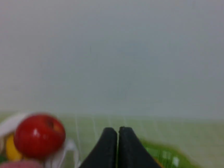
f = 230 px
Q1. Identify whichever of the plate seen at (167, 156) and the apple seen at (39, 135) lies farther from the camera.
A1. The plate.

Q2. distance from camera to the point at (181, 89)?
A2. 681 millimeters.

Q3. Which object lies further away from the lens, the point at (182, 79) or the point at (205, 0)?
A3. The point at (182, 79).

